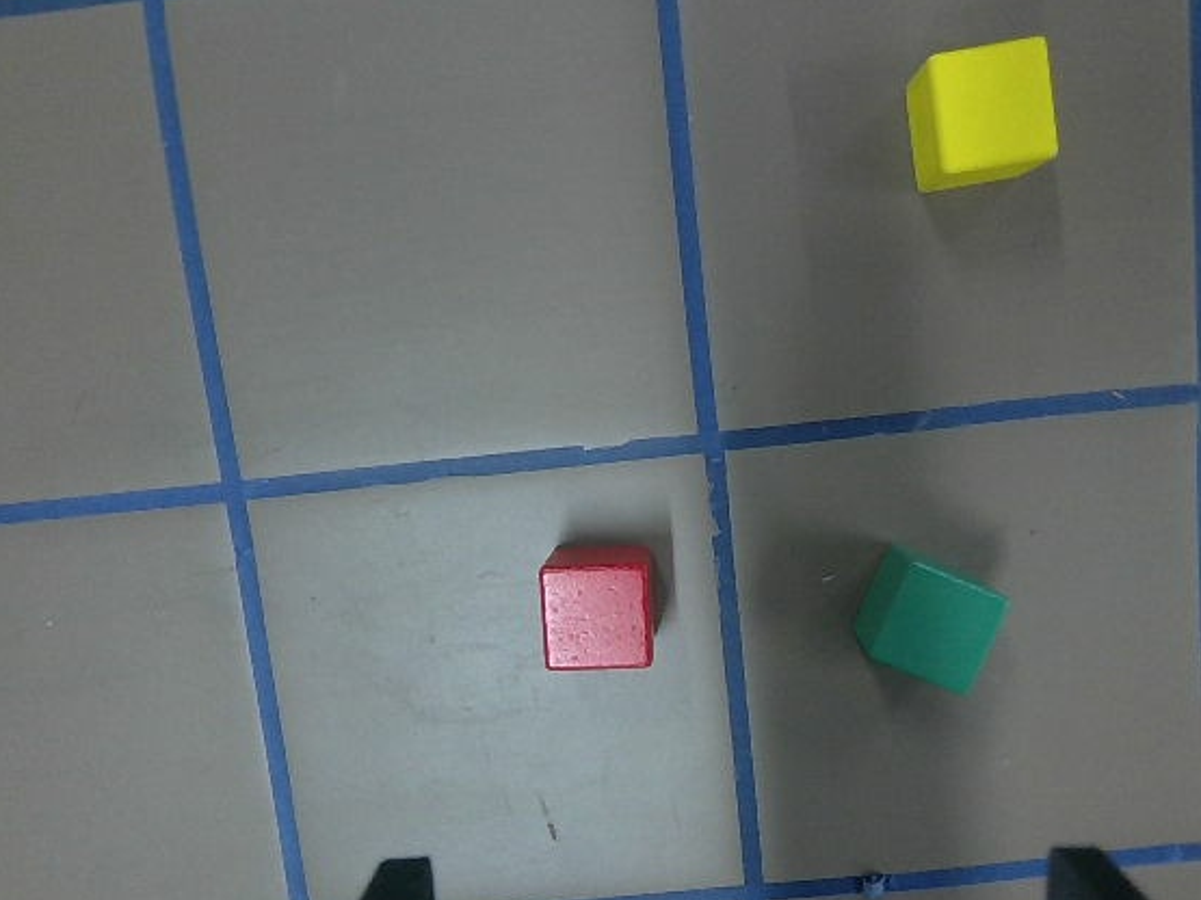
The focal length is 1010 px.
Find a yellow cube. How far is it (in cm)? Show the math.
Location: (983, 126)
Opposite edges: (909, 126), (1052, 102)
Size in the image = sqrt((1052 - 909)^2 + (126 - 102)^2) = 145 px
Physical size ≈ 6.0 cm
Depth = focal length * physical size / size in the image = 1010 * 6.0 / 145 = 41.8 cm
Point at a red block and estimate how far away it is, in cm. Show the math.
Location: (598, 587)
Opposite edges: (598, 548), (598, 667)
Size in the image = 667 - 548 = 119 px
Physical size ≈ 5.5 cm
Depth = focal length * physical size / size in the image = 1010 * 5.5 / 119 = 46.7 cm
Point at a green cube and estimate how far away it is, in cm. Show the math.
Location: (931, 624)
Opposite edges: (868, 595), (988, 651)
Size in the image = sqrt((988 - 868)^2 + (651 - 595)^2) = 132 px
Physical size ≈ 5.9 cm
Depth = focal length * physical size / size in the image = 1010 * 5.9 / 132 = 45.1 cm
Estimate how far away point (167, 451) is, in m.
0.493
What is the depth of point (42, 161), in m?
0.465
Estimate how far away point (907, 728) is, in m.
0.515
